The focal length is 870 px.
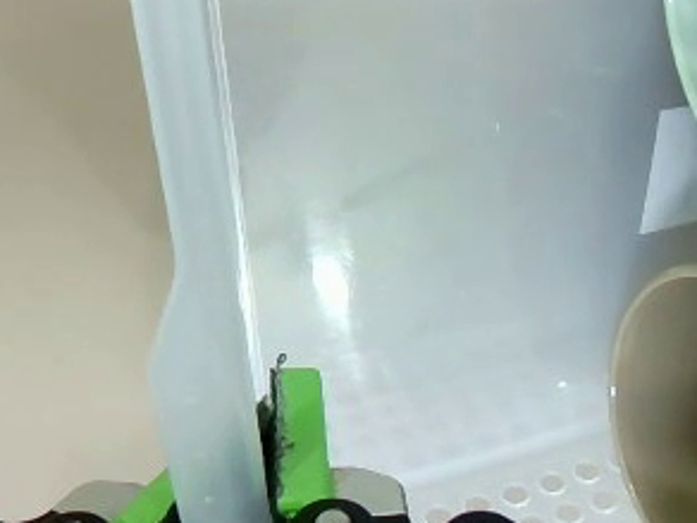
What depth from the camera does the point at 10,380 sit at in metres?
0.286

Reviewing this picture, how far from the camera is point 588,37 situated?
18.9cm

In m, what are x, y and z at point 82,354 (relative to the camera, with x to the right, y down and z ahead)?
(-0.088, 0.032, 0.280)

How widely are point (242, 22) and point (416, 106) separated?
0.045m

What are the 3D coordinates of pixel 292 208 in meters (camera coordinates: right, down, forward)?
(-0.013, -0.012, 0.195)

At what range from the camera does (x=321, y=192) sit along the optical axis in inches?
7.68

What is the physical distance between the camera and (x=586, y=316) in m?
0.232

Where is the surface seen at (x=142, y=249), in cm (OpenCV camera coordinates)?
(-6.2, -0.3, 25.5)

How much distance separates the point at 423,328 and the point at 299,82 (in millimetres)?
77

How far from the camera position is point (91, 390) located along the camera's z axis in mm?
289

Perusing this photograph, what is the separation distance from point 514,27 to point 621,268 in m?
0.076

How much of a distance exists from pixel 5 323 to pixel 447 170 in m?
0.158

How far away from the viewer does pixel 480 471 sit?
0.825 ft

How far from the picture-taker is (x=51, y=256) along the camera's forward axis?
0.838 feet

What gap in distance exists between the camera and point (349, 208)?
7.86 inches

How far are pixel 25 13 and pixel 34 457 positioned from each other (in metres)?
0.176

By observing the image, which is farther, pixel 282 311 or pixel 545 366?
pixel 545 366

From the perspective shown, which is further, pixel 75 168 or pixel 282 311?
pixel 75 168

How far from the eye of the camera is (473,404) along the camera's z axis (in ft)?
0.796
